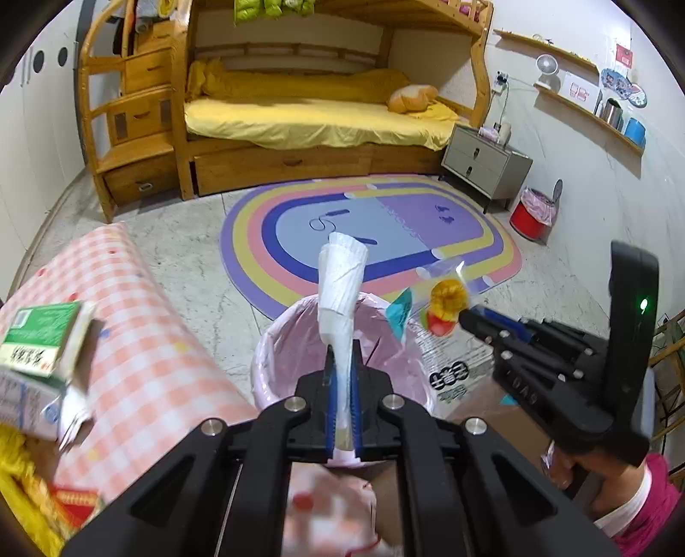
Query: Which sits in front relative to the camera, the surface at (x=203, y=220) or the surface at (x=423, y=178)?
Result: The surface at (x=203, y=220).
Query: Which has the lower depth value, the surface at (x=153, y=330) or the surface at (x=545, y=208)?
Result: The surface at (x=153, y=330).
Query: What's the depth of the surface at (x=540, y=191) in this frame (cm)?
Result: 127.1 centimetres.
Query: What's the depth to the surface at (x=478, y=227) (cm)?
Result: 124.7 centimetres.
